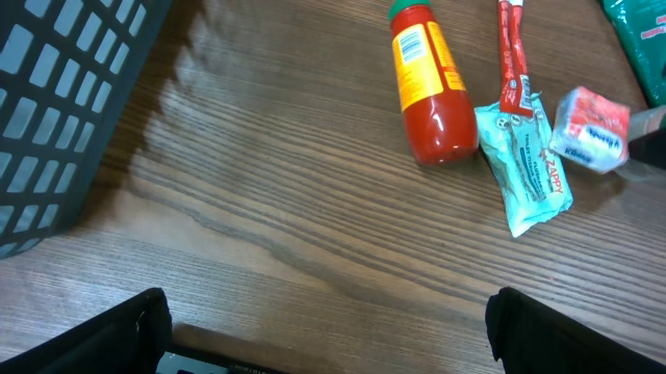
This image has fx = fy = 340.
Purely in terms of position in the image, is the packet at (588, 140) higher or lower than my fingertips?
Higher.
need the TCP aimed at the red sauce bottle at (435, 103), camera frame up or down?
up
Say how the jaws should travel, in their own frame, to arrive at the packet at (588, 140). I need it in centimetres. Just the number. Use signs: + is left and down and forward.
[-22.8, 2.1, 21.6]
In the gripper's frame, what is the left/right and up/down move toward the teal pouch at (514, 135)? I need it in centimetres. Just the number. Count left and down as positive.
[-16.9, 2.1]
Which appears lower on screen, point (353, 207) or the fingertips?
The fingertips.
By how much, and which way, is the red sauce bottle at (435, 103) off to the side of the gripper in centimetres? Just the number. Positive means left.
-8.7
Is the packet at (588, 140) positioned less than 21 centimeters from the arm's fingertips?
Nope.
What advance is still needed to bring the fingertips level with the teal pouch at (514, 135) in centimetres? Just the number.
23.2
